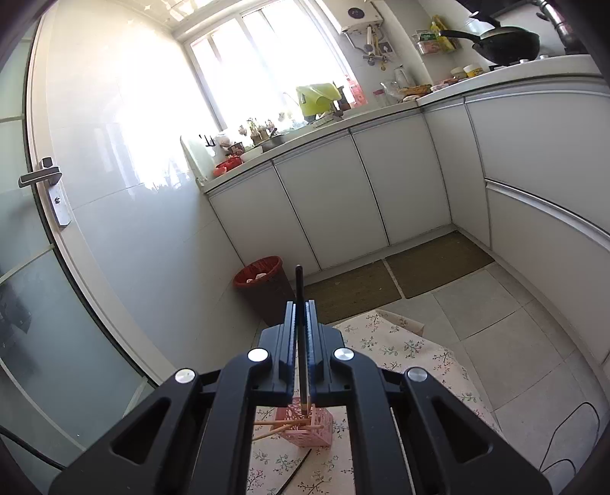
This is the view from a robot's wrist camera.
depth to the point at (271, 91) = 145.6 cm
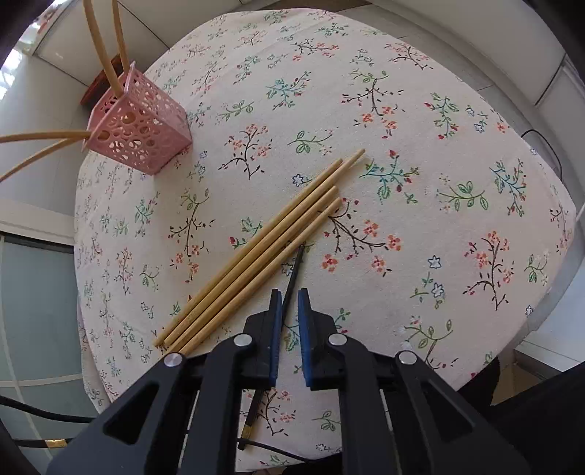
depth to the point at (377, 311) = 13.4 cm
